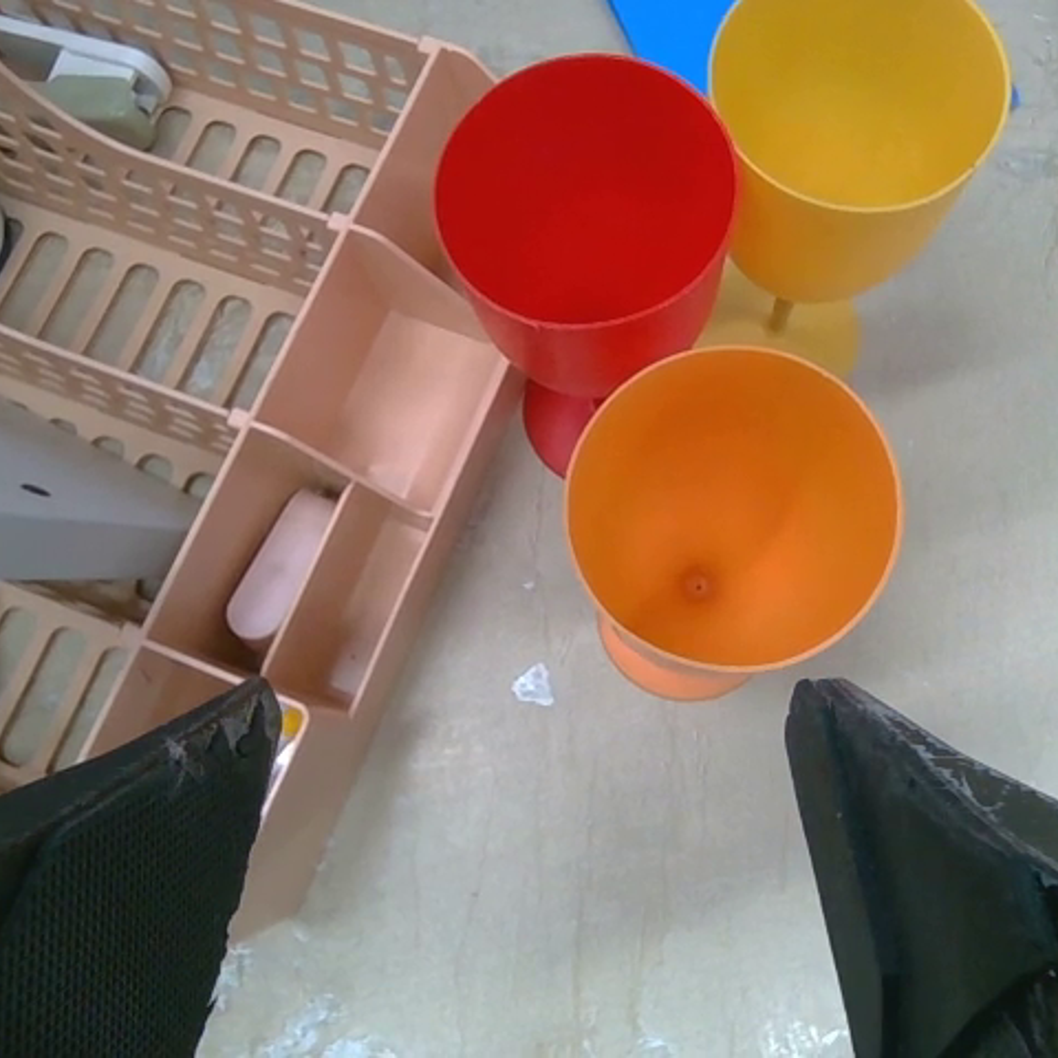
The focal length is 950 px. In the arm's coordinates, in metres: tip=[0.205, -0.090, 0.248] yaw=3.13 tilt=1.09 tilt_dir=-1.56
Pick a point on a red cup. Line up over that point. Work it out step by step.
Red cup: at (585, 186)
Spot straight below the gripper: (600, 756)
Offset right in the picture ≈ 0.000 m
Offset up in the picture ≈ 0.162 m
Picture right, in the arm's axes = (cos(yaw), sin(yaw)) = (cos(3.13), sin(3.13)) = (-1.000, 0.012)
Picture up, in the arm's axes = (-sin(yaw), cos(yaw)) = (-0.012, -1.000)
Move = offset right × picture right + offset up × picture up = 0.000 × (-1.000, 0.012) + 0.162 × (-0.012, -1.000) = (-0.002, -0.162) m
Target = tip + move = (0.205, -0.090) + (-0.002, -0.162) = (0.203, -0.252) m
Distance to move = √((-0.002)² + (-0.162)²) = 0.162 m
Lined up before the move (within 0.02 m)? 0.162 ≥ 0.02, so no
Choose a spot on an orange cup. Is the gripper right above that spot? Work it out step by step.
Orange cup: at (735, 512)
Spot straight below the gripper: (600, 756)
Offset right in the picture ≈ 0.047 m
Offset up in the picture ≈ 0.077 m
Picture right, in the arm's axes = (cos(yaw), sin(yaw)) = (cos(3.13), sin(3.13)) = (-1.000, 0.012)
Picture up, in the arm's axes = (-sin(yaw), cos(yaw)) = (-0.012, -1.000)
Move = offset right × picture right + offset up × picture up = 0.047 × (-1.000, 0.012) + 0.077 × (-0.012, -1.000) = (-0.048, -0.076) m
Target = tip + move = (0.205, -0.090) + (-0.048, -0.076) = (0.157, -0.166) m
Distance to move = √((-0.048)² + (-0.076)²) = 0.090 m
Lined up (within 0.02 m)? 0.090 ≥ 0.02, so no
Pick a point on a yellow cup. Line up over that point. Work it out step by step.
Yellow cup: at (858, 82)
Spot straight below the gripper: (600, 756)
Offset right in the picture ≈ 0.088 m
Offset up in the picture ≈ 0.207 m
Picture right, in the arm's axes = (cos(yaw), sin(yaw)) = (cos(3.13), sin(3.13)) = (-1.000, 0.012)
Picture up, in the arm's axes = (-sin(yaw), cos(yaw)) = (-0.012, -1.000)
Move = offset right × picture right + offset up × picture up = 0.088 × (-1.000, 0.012) + 0.207 × (-0.012, -1.000) = (-0.090, -0.206) m
Target = tip + move = (0.205, -0.090) + (-0.090, -0.206) = (0.115, -0.296) m
Distance to move = √((-0.090)² + (-0.206)²) = 0.225 m
Lined up before the move (within 0.02 m)? 0.225 ≥ 0.02, so no
